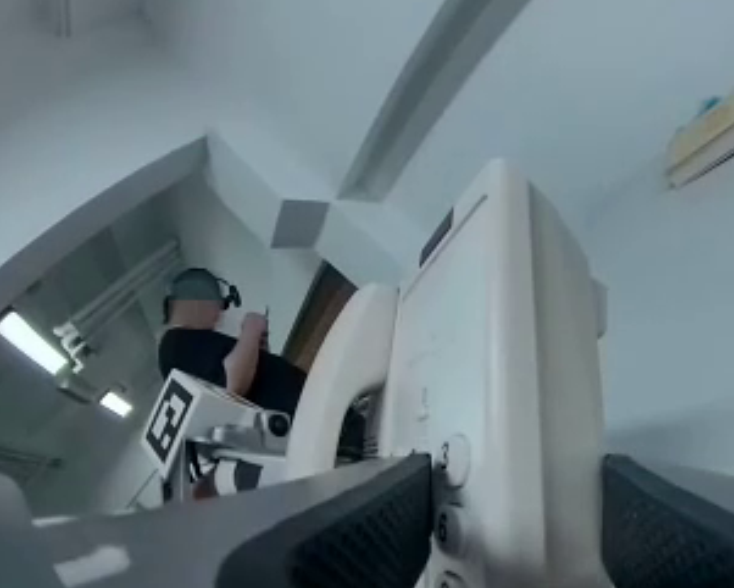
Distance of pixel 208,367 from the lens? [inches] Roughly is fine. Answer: 48 inches
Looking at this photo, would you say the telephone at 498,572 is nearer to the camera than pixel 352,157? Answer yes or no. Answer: yes
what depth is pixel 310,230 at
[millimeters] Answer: 1794 millimeters
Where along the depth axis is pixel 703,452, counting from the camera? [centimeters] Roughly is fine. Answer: 20 centimeters
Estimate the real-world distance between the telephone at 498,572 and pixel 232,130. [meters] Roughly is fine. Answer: 1.83 meters
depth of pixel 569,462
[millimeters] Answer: 78 millimeters
